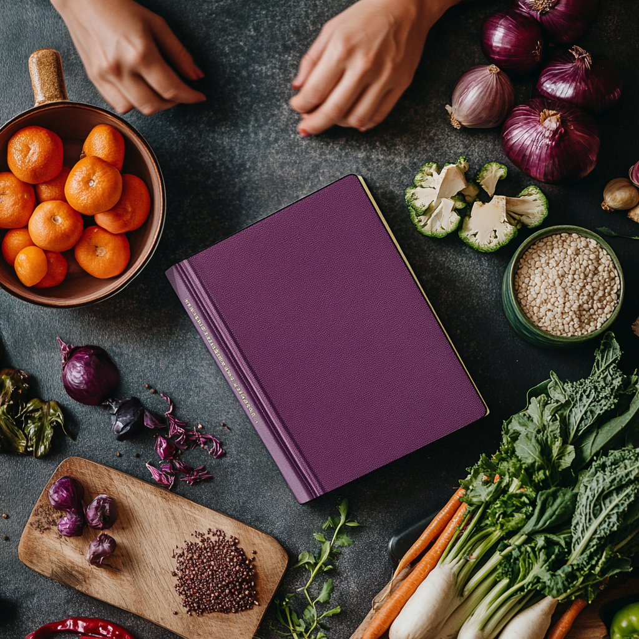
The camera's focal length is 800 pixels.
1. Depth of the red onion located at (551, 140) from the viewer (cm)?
67.9
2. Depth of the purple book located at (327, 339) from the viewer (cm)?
70.8
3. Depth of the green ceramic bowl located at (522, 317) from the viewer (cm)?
68.6
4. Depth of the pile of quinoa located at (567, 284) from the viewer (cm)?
68.6
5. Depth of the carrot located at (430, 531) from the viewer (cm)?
71.2
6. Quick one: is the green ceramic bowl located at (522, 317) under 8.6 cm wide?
no
